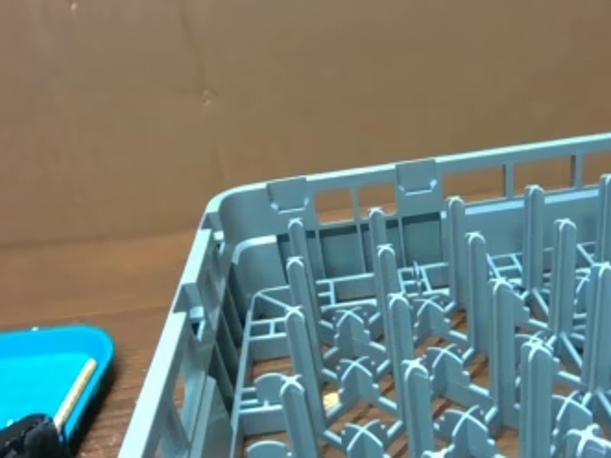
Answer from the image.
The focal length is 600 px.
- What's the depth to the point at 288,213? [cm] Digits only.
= 44.7
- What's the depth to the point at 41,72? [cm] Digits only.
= 59.2
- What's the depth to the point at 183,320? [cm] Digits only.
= 29.6
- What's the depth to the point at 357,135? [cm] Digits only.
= 59.8
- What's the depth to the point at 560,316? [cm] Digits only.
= 36.1
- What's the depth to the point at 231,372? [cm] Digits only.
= 37.9
